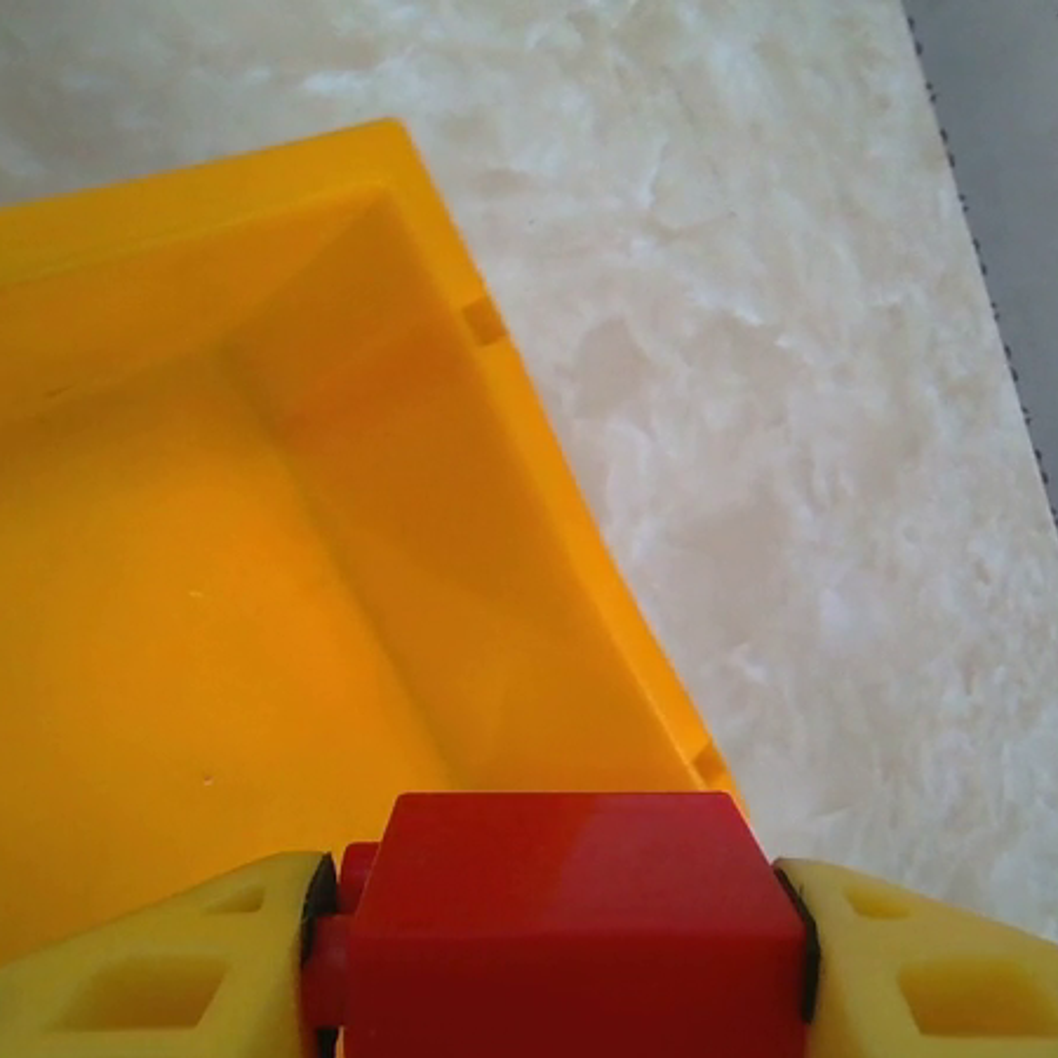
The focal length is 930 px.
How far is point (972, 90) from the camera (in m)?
0.469
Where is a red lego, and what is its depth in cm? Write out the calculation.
Pixel: (574, 962)
Edge pixels: (311, 960), (802, 960)
Span in pixels = 802 - 311 = 491 px
Actual span ≈ 3.9 cm
Depth = focal length · actual span / span in pixels = 930 · 3.9 / 491 = 7.4 cm
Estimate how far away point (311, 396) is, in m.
0.186
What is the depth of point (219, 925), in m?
0.075
